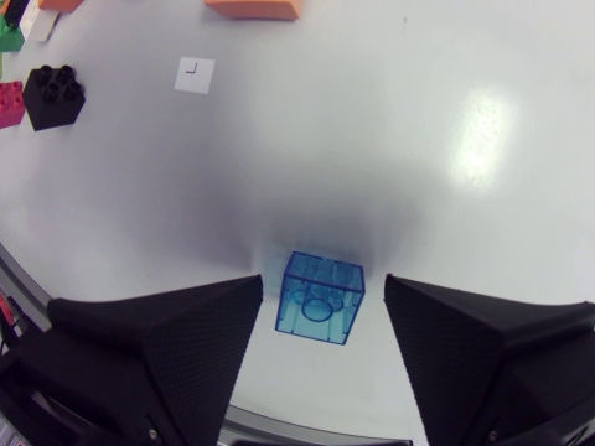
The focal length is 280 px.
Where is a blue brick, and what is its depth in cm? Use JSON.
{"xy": [319, 295], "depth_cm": 10.7}
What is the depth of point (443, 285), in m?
0.126
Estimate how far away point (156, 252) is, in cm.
13.2
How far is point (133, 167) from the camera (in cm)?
11.7
